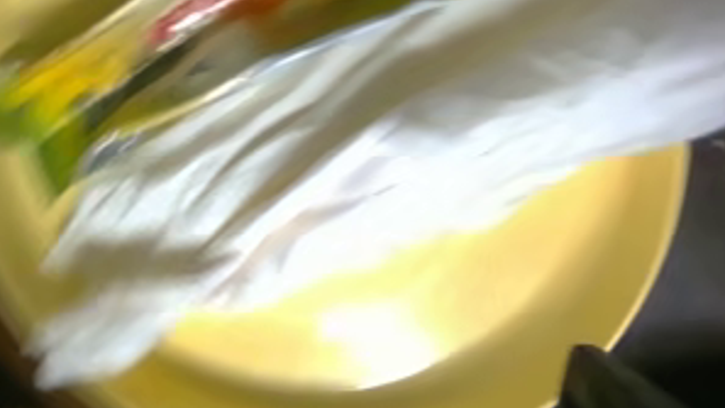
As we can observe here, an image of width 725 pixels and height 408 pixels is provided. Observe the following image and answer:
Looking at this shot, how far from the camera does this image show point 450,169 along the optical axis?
0.600 feet

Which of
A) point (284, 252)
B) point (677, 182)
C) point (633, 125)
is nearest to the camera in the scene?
point (633, 125)

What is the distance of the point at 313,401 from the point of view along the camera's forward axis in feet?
0.759

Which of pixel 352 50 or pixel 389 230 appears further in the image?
pixel 389 230

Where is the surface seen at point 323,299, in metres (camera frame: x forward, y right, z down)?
(0.225, -0.012, 0.026)

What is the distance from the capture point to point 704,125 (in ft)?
0.549

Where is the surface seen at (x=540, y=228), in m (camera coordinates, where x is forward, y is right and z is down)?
(0.208, 0.043, 0.006)

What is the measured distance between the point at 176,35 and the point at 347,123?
0.051 meters

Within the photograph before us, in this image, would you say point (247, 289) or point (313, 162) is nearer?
point (313, 162)

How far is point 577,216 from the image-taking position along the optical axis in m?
0.205

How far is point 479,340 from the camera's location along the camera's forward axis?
220 mm

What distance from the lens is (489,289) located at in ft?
0.707

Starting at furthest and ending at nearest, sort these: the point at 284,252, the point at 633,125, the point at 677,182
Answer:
the point at 284,252, the point at 677,182, the point at 633,125

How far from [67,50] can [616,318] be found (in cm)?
15.5

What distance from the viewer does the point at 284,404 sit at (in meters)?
0.232

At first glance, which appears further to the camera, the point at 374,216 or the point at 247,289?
the point at 247,289

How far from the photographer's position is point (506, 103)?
0.170m

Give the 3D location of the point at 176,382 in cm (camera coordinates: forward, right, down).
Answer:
(23.2, -5.5, 5.2)

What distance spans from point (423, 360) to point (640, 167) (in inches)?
3.01

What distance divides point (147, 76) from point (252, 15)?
33 mm

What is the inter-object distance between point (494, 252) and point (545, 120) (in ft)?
0.170

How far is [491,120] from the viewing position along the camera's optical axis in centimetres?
17.2

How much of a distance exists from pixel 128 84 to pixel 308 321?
0.273ft
